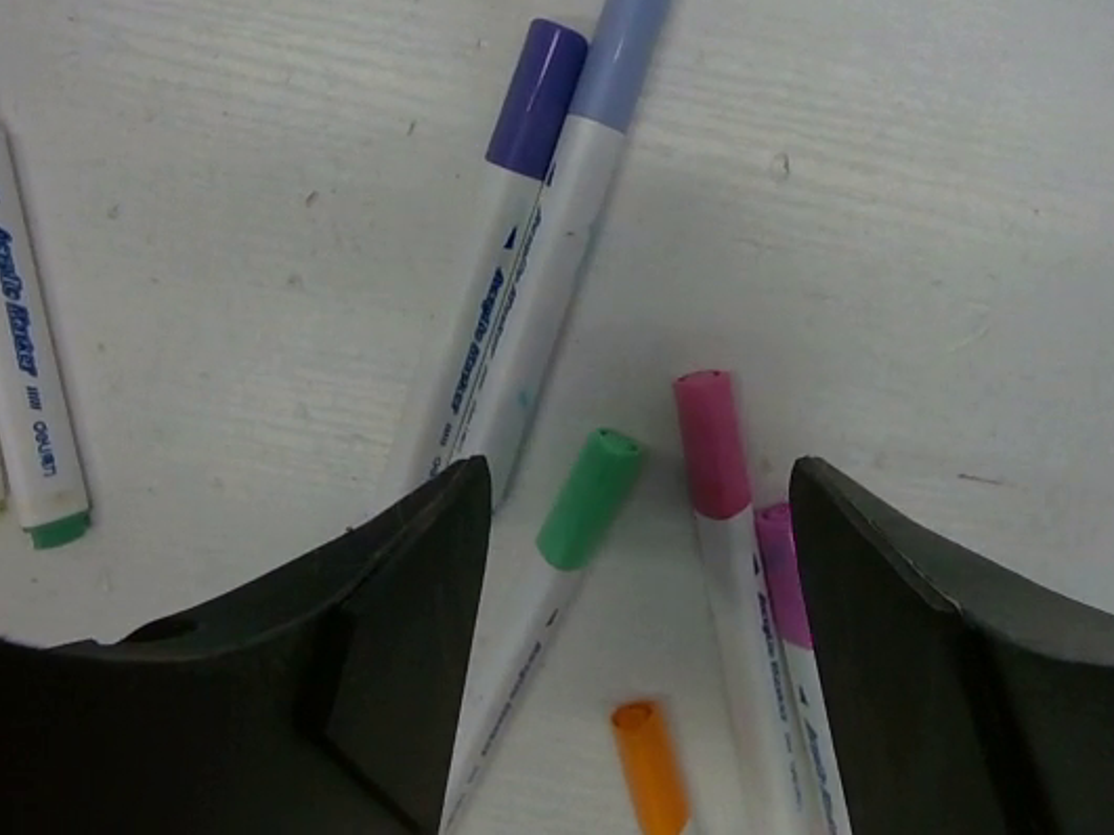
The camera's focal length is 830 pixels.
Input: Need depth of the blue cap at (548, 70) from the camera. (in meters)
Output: 0.165 m
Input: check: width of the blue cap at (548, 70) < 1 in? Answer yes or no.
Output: yes
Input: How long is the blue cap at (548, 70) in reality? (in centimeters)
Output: 3.0 cm
